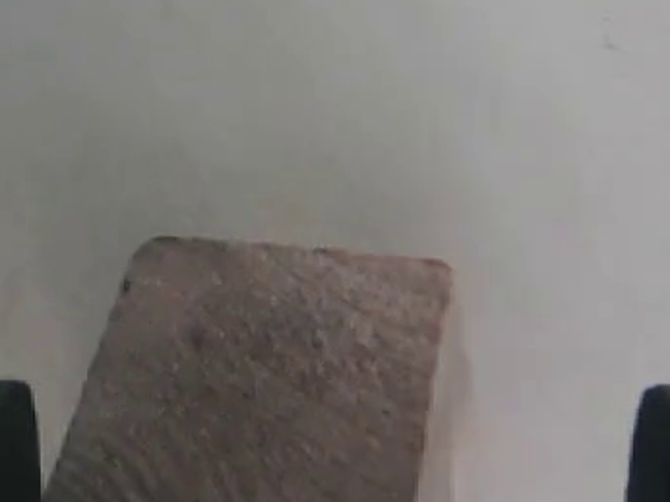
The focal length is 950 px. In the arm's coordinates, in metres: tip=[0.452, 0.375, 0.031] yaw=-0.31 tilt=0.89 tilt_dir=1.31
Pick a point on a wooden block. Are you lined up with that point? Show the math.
Wooden block: at (239, 468)
Spot straight below the gripper: (328, 443)
Offset right in the picture ~ -0.011 m
Offset up in the picture ~ -0.005 m
Picture right, in the arm's axes = (cos(yaw), sin(yaw)) = (cos(-0.31), sin(-0.31)) = (0.952, -0.305)
Picture up, in the arm's axes = (-sin(yaw), cos(yaw)) = (0.305, 0.952)
Move = offset right * picture right + offset up * picture up = -0.011 * (0.952, -0.305) + (-0.005) * (0.305, 0.952) = (-0.012, -0.001) m
Goal = tip + move = (0.452, 0.375) + (-0.012, -0.001) = (0.440, 0.374) m
Length of the move = sqrt((-0.012)**2 + (-0.001)**2) = 0.012 m
Lined up (within 0.02 m)? 0.012 < 0.02, so yes
